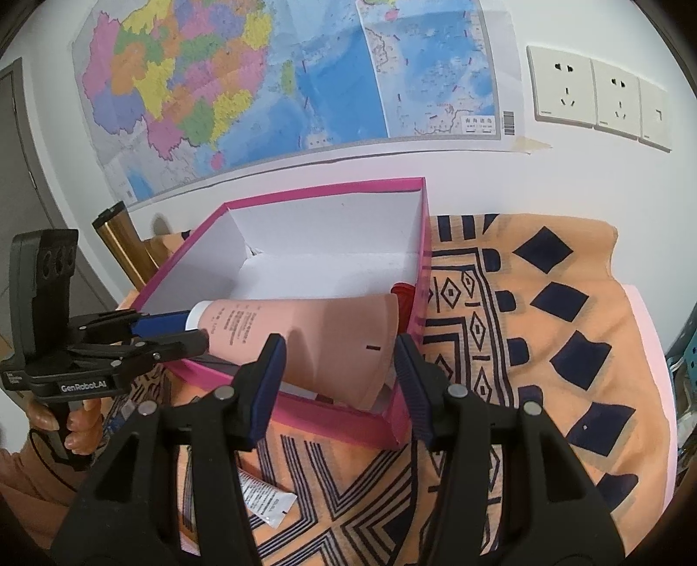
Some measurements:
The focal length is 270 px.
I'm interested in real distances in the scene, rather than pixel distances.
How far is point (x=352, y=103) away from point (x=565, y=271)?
32.9 centimetres
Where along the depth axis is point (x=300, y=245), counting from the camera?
38.3 centimetres
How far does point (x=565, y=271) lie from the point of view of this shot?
24.3 centimetres
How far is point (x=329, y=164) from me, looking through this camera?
32.9 centimetres
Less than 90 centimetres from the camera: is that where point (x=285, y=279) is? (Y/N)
Y
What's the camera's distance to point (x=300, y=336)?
13.3 centimetres
